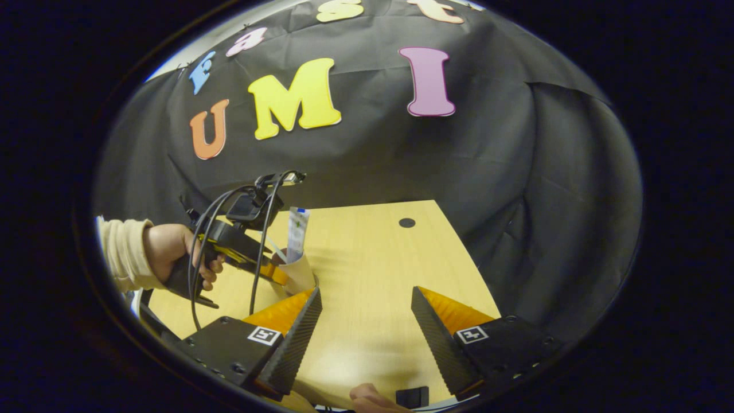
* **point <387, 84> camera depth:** 44.5 centimetres.
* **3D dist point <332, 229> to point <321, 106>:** 47.4 centimetres.
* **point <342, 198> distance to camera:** 69.7 centimetres.
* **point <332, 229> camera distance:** 58.3 centimetres.
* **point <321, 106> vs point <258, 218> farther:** Point <321, 106>.
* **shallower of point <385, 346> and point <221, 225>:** Point <221, 225>.
